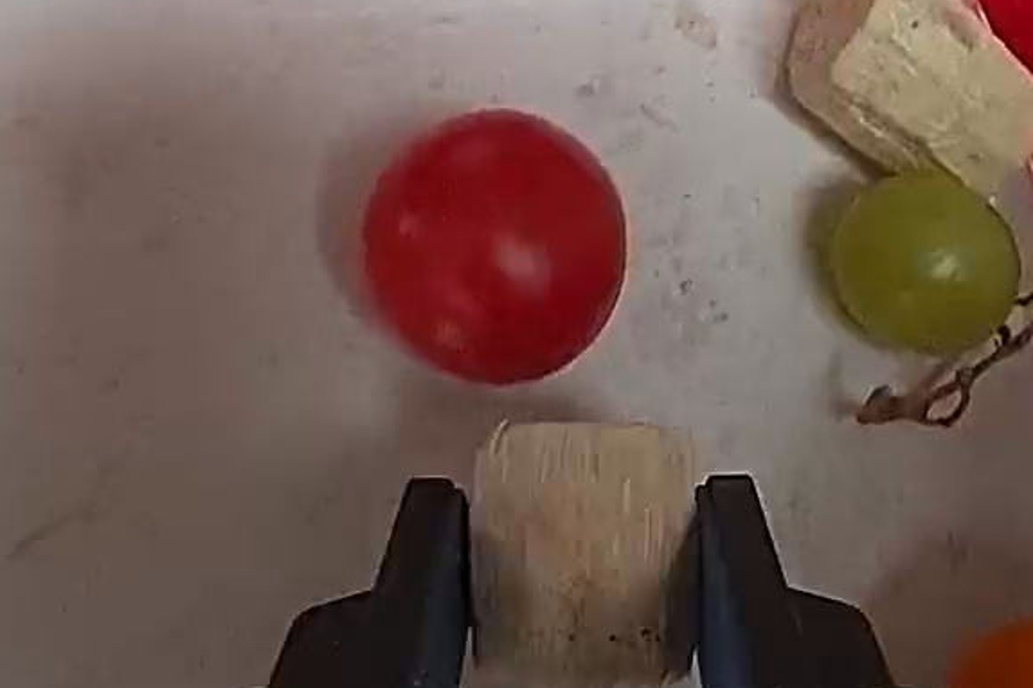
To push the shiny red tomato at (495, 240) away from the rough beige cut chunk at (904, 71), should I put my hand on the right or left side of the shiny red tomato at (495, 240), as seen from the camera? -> right
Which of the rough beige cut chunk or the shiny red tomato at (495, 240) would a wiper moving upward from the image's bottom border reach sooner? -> the shiny red tomato
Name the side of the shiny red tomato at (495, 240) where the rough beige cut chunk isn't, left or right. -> left
